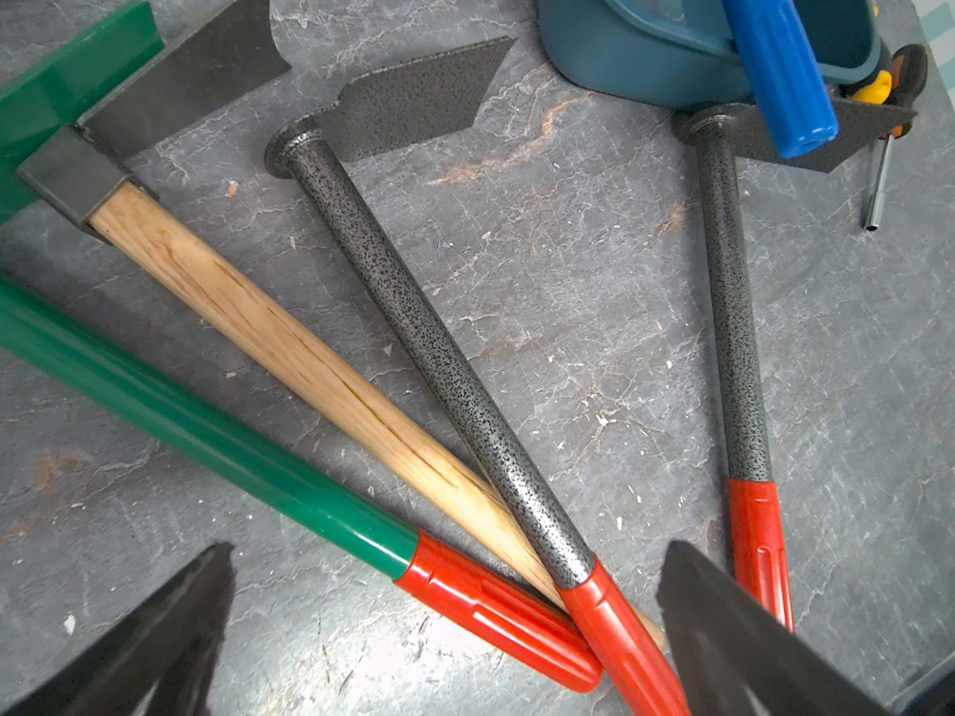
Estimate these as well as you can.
Suppose an object were set at the exact midpoint of the red grip at pixel column 446, row 580 and the blue grip at pixel column 761, row 11. Would it show up left of the red grip at pixel column 446, row 580 in the image? Return JSON. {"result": "no"}
If the red grip at pixel column 446, row 580 is towed to the right on screen, is it being pulled toward the blue grip at pixel column 761, row 11? Return JSON. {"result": "yes"}
To keep the speckled shaft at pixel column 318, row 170 in view, which half of the photo should you cover, the right or left? Return JSON. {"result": "right"}
If the screen darkens row by row starting at the top, which of the blue grip at pixel column 761, row 11 or the speckled shaft goes dark first? Return JSON. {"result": "the blue grip"}
Reading the picture as a north-up map, is the blue grip at pixel column 761, row 11 further north than the speckled shaft? Return JSON. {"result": "yes"}
